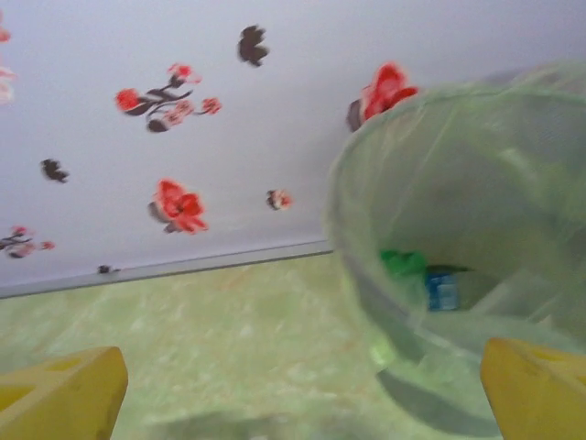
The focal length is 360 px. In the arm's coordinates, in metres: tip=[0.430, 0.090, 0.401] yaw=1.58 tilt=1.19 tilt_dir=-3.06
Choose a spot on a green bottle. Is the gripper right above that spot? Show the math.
Green bottle: at (402, 262)
Spot straight below the gripper: below the image
Gap right in the image ≈ 0.072 m
Gap up in the image ≈ 0.210 m
Image right, in the arm's axes = (cos(yaw), sin(yaw)) = (cos(1.58), sin(1.58)) = (-0.009, 1.000)
Image up, in the arm's axes = (-sin(yaw), cos(yaw)) = (-1.000, -0.009)
Move = gap right × image right + gap up × image up = 0.072 × (-0.009, 1.000) + 0.210 × (-1.000, -0.009) = (-0.211, 0.070) m
Goal = tip + move = (0.430, 0.090) + (-0.211, 0.070) = (0.219, 0.160) m
Length of the move = √((-0.211)² + 0.070²) = 0.222 m
Lined up (within 0.02 m)? 0.222 ≥ 0.02, so no
